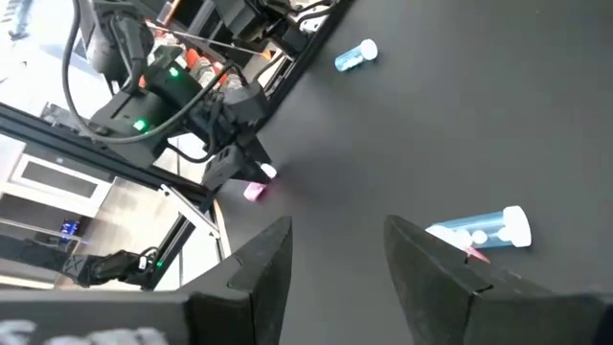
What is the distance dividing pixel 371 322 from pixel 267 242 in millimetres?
233

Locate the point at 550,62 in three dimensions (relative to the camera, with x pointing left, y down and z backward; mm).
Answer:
(-197, -90, -248)

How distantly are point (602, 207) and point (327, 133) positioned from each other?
1.005 ft

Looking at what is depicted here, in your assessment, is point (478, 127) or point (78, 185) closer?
point (478, 127)

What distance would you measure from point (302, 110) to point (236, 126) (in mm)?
139

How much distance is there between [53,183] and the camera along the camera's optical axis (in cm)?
457.8

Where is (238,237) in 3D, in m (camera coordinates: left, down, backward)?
(0.114, 0.104, -0.509)

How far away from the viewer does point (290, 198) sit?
1.454ft

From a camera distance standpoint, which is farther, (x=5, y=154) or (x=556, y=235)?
(x=5, y=154)

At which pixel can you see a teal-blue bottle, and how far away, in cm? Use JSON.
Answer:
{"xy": [481, 231], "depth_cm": 21.7}

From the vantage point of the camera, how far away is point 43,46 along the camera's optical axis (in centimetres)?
414.6

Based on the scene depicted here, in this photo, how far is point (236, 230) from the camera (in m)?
0.527

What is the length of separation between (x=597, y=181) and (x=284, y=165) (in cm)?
37.2

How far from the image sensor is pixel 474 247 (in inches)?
8.86

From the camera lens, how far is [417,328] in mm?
80

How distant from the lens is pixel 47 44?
4.144m

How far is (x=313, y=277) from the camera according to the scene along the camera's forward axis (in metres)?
0.347

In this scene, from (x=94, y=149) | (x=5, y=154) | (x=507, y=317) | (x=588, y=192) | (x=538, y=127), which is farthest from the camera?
(x=5, y=154)
